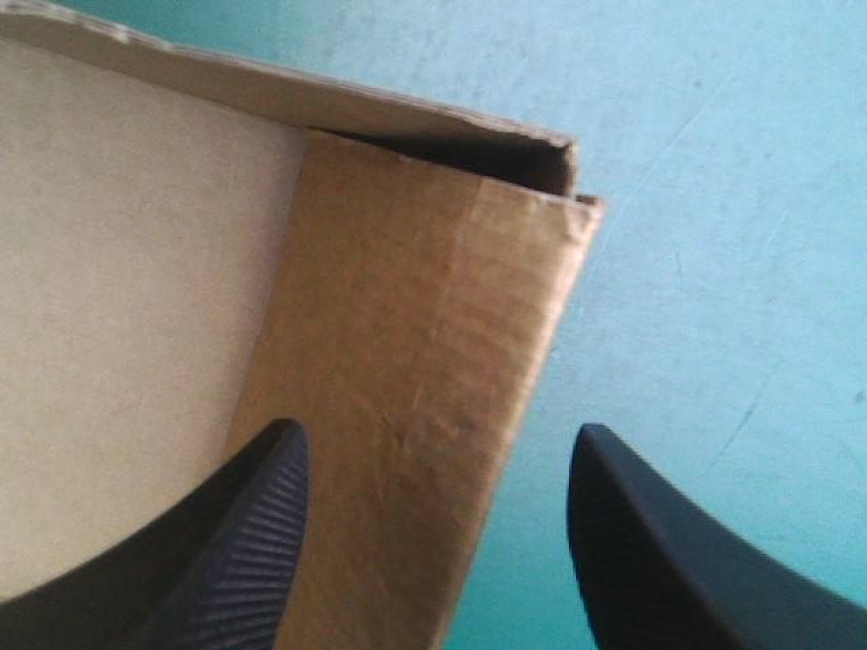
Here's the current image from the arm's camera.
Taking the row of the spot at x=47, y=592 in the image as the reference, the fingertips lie above it.
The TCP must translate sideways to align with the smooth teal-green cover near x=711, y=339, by 0.088 metres right.
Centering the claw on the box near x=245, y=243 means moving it 0.057 metres left and 0.017 metres up.
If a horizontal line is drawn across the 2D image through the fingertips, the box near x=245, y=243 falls above it.
